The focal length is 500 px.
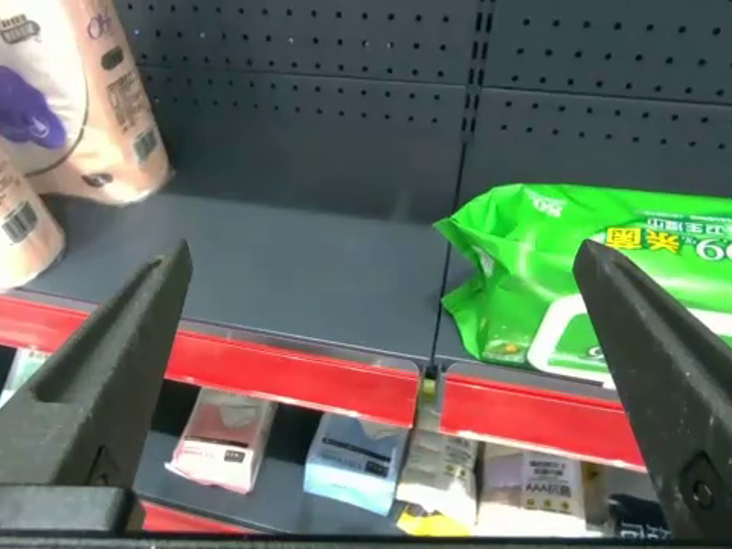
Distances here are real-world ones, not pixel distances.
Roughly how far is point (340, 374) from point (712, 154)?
0.41m

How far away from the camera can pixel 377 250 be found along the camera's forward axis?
389mm

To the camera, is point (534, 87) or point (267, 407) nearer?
point (534, 87)

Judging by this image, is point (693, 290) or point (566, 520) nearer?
point (693, 290)

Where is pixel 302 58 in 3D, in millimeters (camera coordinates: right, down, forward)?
(-61, -209, 482)

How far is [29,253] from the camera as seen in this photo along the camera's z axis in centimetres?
36.4

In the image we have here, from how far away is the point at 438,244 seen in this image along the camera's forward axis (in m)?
0.40

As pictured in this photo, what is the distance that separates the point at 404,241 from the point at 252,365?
5.95 inches

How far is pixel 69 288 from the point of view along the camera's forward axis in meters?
0.37

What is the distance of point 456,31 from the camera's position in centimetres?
44.5

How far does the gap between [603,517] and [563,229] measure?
458mm

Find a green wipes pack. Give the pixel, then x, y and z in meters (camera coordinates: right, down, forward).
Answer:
(725, 287), at (0.157, 0.006, 0.226)

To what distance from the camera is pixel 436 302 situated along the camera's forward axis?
0.35 metres

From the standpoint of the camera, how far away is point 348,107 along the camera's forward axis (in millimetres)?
507

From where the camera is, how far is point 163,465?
2.270ft

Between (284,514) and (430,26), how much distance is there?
601mm

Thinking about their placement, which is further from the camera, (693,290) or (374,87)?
(374,87)

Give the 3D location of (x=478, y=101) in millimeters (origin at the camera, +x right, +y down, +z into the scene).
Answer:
(108, -167, 487)
